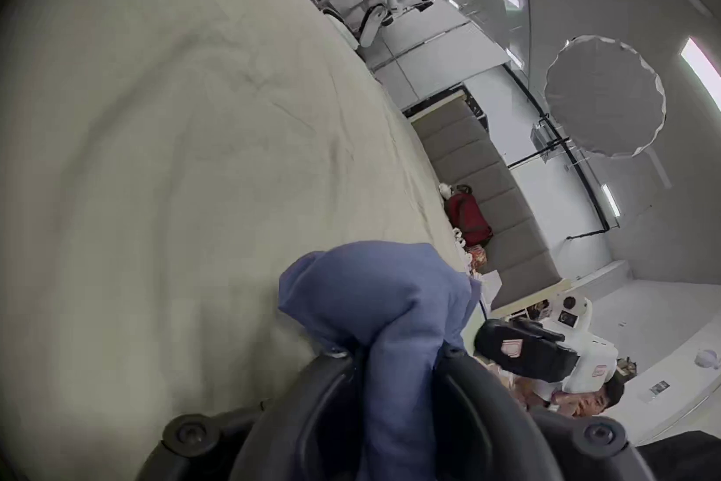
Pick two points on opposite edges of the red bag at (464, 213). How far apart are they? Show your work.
Physical size: about 25.0 cm
Opposite edges: (454, 194), (481, 245)
Size in the image = sqrt((481 - 454)^2 + (245 - 194)^2) = 58 px
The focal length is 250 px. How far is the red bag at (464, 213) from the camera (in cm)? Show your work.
Depth = focal length * physical size / size in the image = 250 * 25.0 / 58 = 107.8 cm
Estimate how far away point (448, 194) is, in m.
1.096
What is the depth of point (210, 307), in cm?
8.3
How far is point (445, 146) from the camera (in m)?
1.258
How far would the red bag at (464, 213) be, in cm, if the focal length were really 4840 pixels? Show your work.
Depth = focal length * physical size / size in the image = 4840 * 25.0 / 58 = 2086.2 cm
